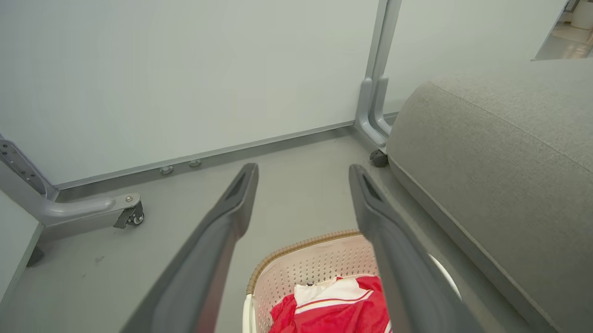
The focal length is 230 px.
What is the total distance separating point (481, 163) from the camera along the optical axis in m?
0.392

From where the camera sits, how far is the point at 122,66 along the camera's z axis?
0.479 meters

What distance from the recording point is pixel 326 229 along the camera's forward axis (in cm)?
58.1

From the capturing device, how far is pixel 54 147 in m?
0.519

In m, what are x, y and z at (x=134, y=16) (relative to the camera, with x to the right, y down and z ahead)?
(-0.324, -0.287, 0.436)

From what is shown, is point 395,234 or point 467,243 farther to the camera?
point 467,243

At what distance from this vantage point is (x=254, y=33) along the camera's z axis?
0.540 meters

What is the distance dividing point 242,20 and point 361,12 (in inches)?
12.75

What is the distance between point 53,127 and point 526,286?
0.990 m

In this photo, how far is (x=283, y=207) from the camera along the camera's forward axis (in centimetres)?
63.1

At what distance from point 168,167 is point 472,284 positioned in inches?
34.04

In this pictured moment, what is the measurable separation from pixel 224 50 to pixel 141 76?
195 mm

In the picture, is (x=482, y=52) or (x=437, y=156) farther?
(x=482, y=52)

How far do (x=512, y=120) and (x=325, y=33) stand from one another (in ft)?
1.512

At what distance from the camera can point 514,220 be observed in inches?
13.93

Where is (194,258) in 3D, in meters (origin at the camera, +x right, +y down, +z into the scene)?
(-0.028, 0.027, 0.061)

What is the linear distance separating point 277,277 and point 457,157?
40.6 cm

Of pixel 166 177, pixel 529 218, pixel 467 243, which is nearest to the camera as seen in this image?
pixel 529 218

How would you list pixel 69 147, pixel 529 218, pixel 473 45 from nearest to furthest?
pixel 529 218
pixel 69 147
pixel 473 45

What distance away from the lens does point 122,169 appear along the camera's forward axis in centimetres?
62.2

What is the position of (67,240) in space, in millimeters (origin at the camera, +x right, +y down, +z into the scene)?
(-577, 203, 542)

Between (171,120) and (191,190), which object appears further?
(191,190)

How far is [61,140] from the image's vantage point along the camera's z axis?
0.517m
